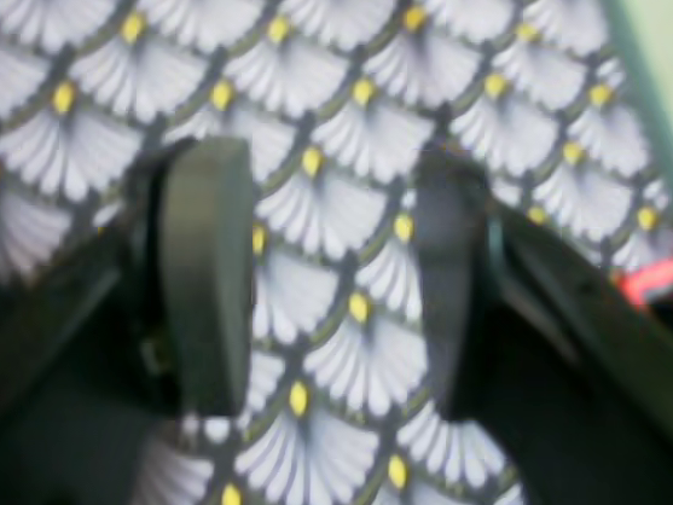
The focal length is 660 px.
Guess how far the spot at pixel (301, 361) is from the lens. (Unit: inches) Close to 6.3 in.
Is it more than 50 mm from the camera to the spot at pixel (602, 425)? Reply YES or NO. YES
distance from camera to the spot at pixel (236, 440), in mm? The spot at pixel (236, 440) sits about 151 mm away.
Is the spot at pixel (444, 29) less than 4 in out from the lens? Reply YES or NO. NO
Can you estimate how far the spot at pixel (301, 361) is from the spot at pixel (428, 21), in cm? The distance is about 10.5 cm.
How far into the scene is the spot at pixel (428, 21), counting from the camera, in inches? 7.5 in or so.
